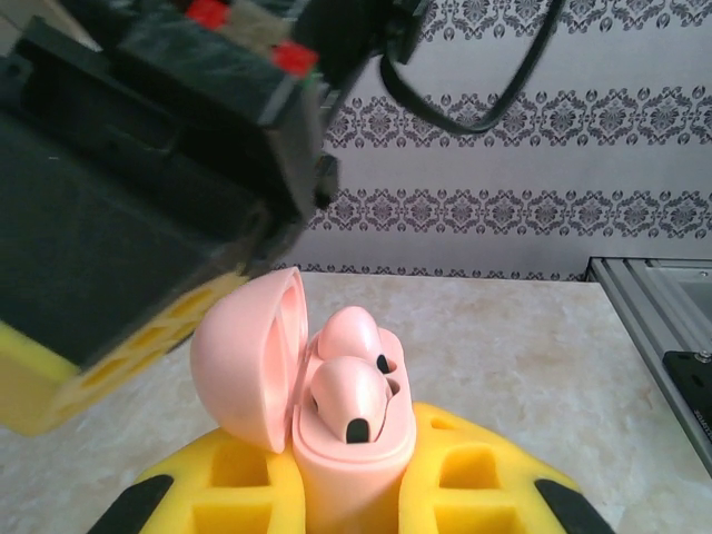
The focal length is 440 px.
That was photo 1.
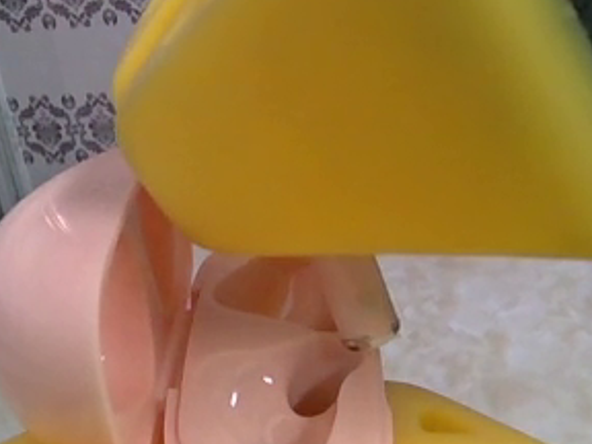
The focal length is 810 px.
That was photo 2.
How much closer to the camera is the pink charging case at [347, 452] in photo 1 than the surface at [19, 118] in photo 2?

69.3 centimeters

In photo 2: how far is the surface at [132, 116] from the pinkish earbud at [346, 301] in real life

3.2 centimeters

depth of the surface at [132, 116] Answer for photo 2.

6.3 centimeters

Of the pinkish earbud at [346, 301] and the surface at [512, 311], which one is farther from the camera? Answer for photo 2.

The surface at [512, 311]

